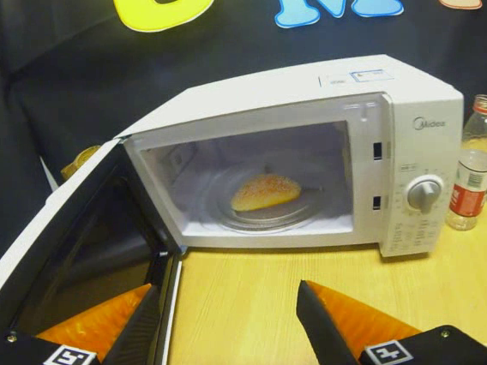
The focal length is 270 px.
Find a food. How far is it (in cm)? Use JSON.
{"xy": [270, 189], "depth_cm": 42.6}
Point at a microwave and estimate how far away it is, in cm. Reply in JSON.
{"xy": [346, 125], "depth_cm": 25.5}
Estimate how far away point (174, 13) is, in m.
0.574
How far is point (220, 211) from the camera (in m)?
0.435
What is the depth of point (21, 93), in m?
0.706
